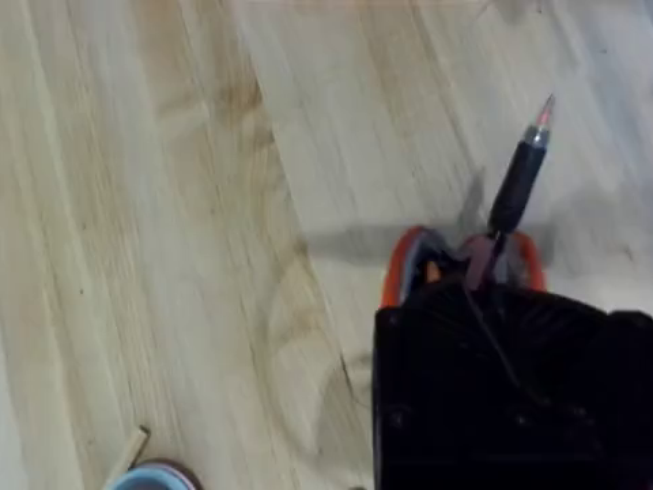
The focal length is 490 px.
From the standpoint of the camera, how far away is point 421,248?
245mm

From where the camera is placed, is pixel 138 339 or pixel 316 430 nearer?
pixel 316 430

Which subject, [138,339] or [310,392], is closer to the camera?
[310,392]

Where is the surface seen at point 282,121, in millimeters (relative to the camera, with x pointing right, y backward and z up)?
(-34, -392, 96)

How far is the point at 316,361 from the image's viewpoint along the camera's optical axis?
14.35 inches

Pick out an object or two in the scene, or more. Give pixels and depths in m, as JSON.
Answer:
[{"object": "black pen", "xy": [518, 173], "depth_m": 0.177}]

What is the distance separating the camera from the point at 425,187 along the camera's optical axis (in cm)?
35.8

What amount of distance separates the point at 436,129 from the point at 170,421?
0.298 meters

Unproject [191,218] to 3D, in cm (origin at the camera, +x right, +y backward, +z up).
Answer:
(-10.7, -40.4, 2.1)

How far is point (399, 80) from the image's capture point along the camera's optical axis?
0.372 metres

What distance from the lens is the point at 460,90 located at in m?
0.359

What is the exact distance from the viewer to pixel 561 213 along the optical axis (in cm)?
33.2

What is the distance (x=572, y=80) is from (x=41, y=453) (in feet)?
1.633

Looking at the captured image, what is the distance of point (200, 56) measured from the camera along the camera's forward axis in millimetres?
417

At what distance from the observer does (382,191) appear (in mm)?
366

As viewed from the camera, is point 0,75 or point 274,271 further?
point 0,75

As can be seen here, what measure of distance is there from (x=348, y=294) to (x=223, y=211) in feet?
0.394

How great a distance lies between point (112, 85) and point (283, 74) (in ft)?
0.501
